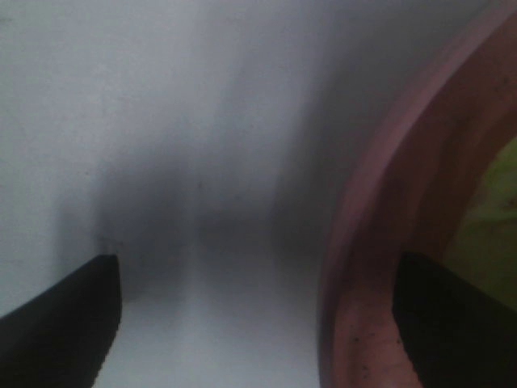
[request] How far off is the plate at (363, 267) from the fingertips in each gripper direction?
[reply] Right by 1.2 in, then up by 0.2 in, then back by 0.0 in.
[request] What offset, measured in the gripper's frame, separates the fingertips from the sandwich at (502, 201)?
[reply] Right by 2.6 in, then up by 1.0 in, then back by 0.0 in.
